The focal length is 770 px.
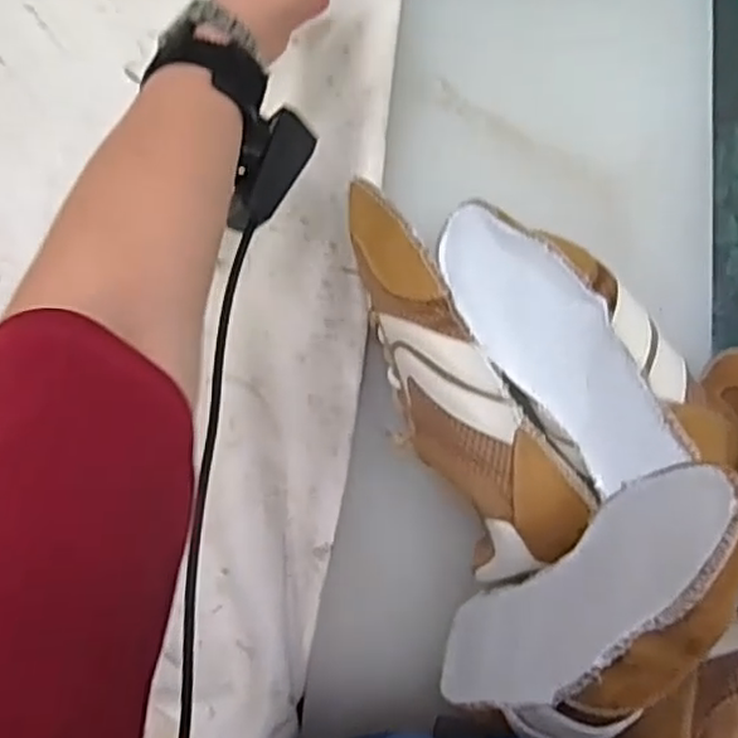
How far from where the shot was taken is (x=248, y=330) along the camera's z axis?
1.623 ft

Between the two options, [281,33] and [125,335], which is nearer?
[125,335]

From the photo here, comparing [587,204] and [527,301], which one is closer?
[527,301]

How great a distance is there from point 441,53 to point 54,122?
26.9cm

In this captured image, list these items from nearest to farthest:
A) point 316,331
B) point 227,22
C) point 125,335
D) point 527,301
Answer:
point 125,335 → point 227,22 → point 527,301 → point 316,331

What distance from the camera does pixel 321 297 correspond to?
501mm

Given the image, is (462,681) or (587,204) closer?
(462,681)

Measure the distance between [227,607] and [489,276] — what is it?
0.251 m

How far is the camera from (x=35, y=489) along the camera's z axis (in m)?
0.212

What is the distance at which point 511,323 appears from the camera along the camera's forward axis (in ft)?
1.519

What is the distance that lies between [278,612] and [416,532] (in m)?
0.104

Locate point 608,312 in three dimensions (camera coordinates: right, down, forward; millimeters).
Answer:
(131, -31, 416)

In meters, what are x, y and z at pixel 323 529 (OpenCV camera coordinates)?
(-0.027, 0.095, 0.484)

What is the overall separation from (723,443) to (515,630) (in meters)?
0.144

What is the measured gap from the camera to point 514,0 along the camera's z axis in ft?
1.675

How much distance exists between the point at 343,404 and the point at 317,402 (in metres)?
0.020

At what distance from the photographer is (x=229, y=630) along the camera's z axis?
0.479 meters

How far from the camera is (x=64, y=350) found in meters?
0.251

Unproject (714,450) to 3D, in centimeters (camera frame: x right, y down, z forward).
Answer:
(16.9, 3.8, 37.9)

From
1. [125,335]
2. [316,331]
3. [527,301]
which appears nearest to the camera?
[125,335]

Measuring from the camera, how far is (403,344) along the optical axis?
0.418m

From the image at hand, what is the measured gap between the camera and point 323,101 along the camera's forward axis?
507 mm

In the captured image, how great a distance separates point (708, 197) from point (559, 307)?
6.44 inches
